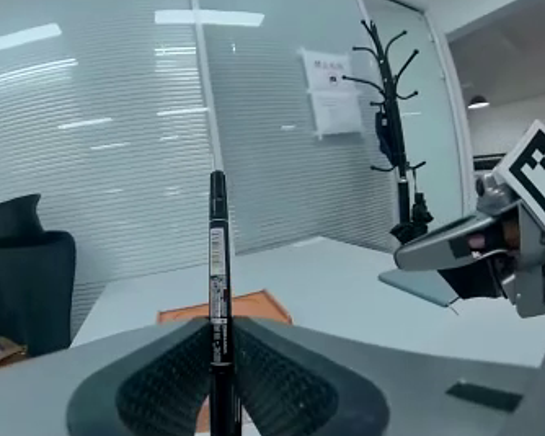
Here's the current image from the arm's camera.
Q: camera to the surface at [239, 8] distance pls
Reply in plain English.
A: I'd say 1020 mm.
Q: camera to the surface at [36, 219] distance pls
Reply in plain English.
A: I'd say 563 mm.
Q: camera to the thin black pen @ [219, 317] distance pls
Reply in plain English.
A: I'd say 108 mm.
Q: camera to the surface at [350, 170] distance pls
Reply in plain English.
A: I'd say 1371 mm.
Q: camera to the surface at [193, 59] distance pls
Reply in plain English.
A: I'd say 943 mm.
